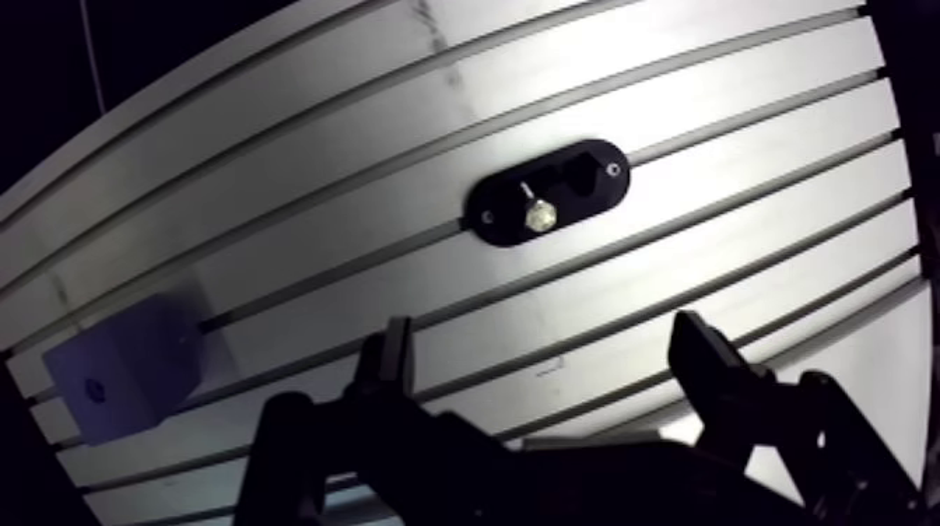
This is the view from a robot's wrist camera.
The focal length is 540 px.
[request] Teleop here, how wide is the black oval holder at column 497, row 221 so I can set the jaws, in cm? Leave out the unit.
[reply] 4.5
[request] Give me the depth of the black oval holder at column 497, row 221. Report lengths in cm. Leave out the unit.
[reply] 31.9
